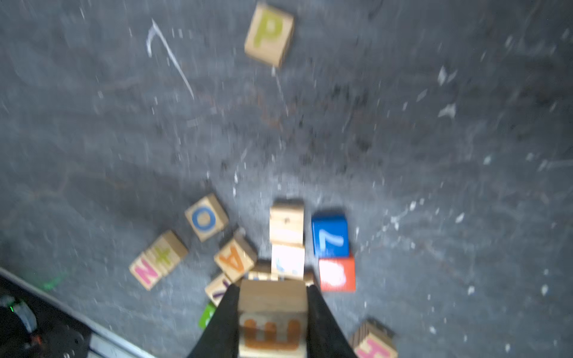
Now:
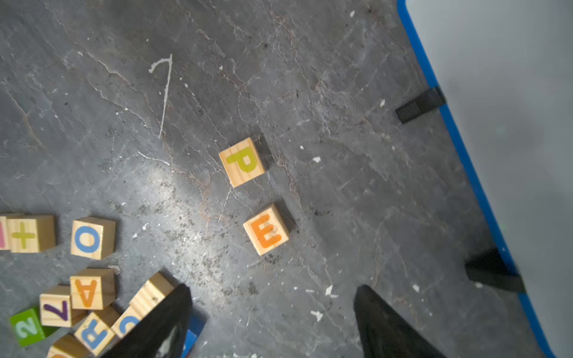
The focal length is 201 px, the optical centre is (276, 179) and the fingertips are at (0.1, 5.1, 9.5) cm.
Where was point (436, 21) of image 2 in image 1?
out of view
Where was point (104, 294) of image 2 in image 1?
[247, 252]
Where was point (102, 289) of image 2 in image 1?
[243, 249]
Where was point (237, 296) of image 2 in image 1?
[354, 165]
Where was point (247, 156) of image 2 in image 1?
[269, 22]
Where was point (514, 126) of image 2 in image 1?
out of view
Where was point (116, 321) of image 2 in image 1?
[271, 265]
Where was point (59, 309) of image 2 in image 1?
[224, 289]
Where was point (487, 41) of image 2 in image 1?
out of view
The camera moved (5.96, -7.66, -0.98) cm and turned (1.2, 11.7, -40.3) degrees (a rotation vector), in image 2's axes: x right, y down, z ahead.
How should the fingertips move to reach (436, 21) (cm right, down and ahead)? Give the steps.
Same point in image 1: out of view, so can't triangulate
Depth ≈ 13.0 cm
Right of the camera ≈ 10.4 cm
Down from the camera ≈ -9.5 cm
From the fingertips = (right, down, depth) - fingertips = (10.4, -9.5, 13.0) - (0.1, 5.1, 9.5) = (10.3, -14.6, 3.5) cm
Between the fingers? no
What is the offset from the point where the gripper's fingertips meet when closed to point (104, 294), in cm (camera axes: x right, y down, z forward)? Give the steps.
Same point in image 1: (247, 252)
Lens distortion: small
Without the rotation = (247, 252) rotated by (-1.2, -11.7, 40.3) degrees = (160, 208)
Shift in y = 208 - 294 = -86 px
Pixels from centre = 208 - 179 = 29 px
Depth = (focal length · move down - pixels from centre · move ahead) / shift = (201 · (-7.66) - 29 · (-0.98)) / (-86) = (-1539.66 - (-28.42)) / (-86) = -1511.24 / (-86) = 17.6 cm
Right of the camera ≈ -15.1 cm
Down from the camera ≈ 9.5 cm
From the fingertips = (right, down, depth) - fingertips = (-15.1, 9.5, 17.6) - (0.1, 5.1, 9.5) = (-15.2, 4.4, 8.1) cm
Between the fingers? no
